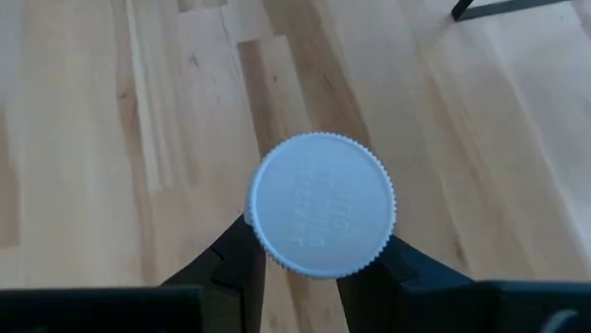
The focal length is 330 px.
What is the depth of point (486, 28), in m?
0.297
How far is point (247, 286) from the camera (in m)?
0.066
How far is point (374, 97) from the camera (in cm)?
27.5
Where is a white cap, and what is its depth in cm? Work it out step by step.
Location: (319, 204)
Edges: (270, 153), (374, 258)
Apparent size = √((374 - 270)² + (258 - 153)²) = 148 px
Actual size ≈ 2.7 cm
Distance from the camera = focal length · actual size / apparent size = 330 · 2.7 / 148 = 6.0 cm
